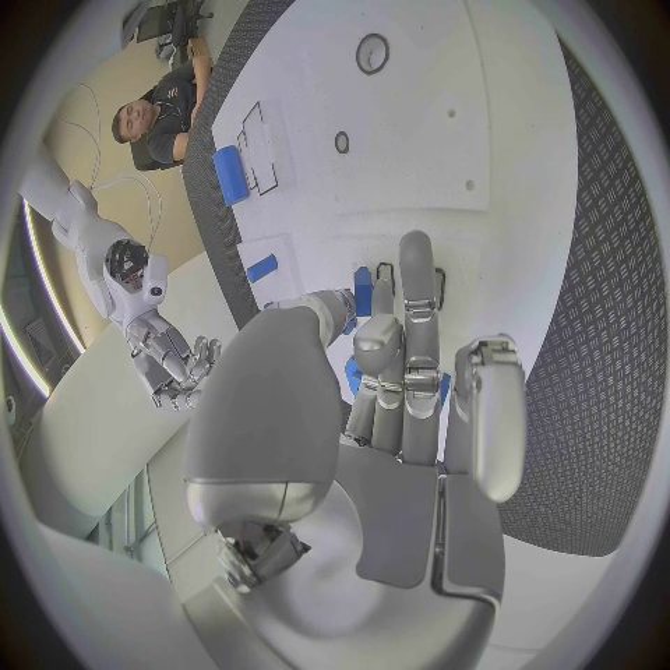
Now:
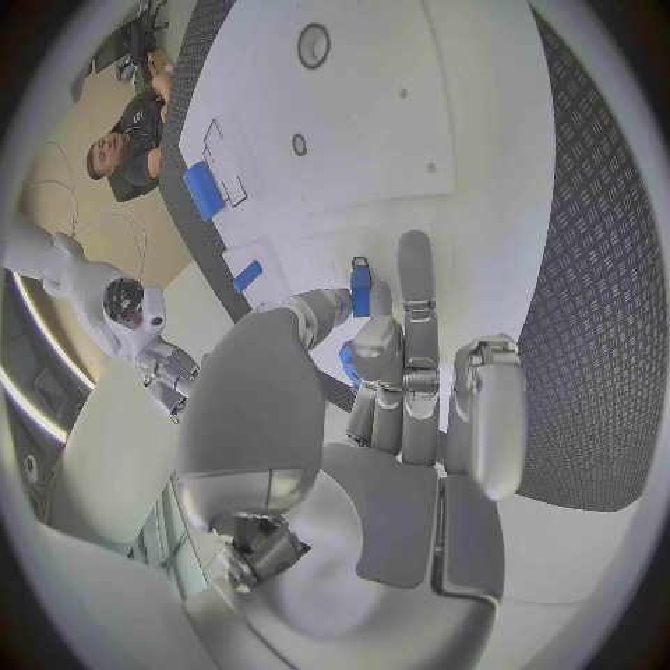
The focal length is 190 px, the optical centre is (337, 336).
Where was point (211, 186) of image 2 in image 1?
[239, 171]
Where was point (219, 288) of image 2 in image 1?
[225, 278]
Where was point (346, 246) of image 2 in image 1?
[372, 250]
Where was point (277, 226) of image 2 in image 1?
[301, 222]
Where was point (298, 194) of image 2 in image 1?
[330, 192]
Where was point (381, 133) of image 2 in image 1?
[425, 145]
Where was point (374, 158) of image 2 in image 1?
[416, 167]
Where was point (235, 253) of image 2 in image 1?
[251, 245]
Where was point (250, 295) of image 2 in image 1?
[259, 289]
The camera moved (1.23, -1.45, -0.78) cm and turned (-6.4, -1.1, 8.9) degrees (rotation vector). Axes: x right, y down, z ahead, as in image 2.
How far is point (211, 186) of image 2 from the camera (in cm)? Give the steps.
Same point in image 1: (239, 171)
Lens distortion: too large to triangulate
Estimated depth ≈ 17.4 cm
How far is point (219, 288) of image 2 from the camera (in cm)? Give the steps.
Same point in image 1: (225, 278)
Lens distortion: too large to triangulate
Estimated depth ≈ 41.0 cm
